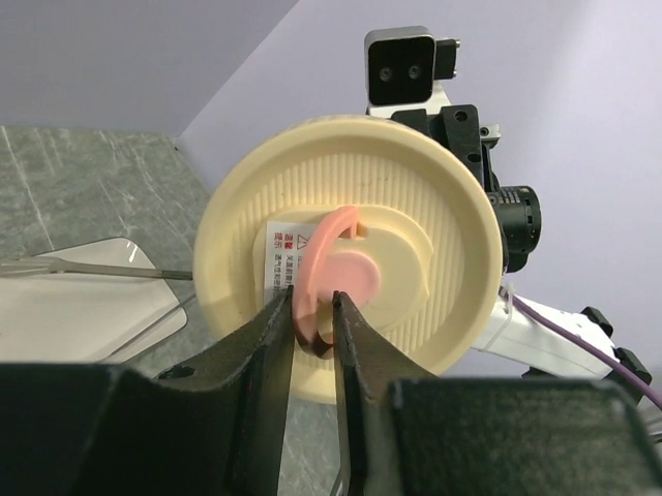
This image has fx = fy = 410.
Q1. Distance of point 629,45 from the lens?
A1. Approximately 614 mm

Q2. depth from camera for point 156,463
A2. Approximately 43 mm

Q3. What's the range from the camera to point 607,227?
A3. Approximately 679 mm

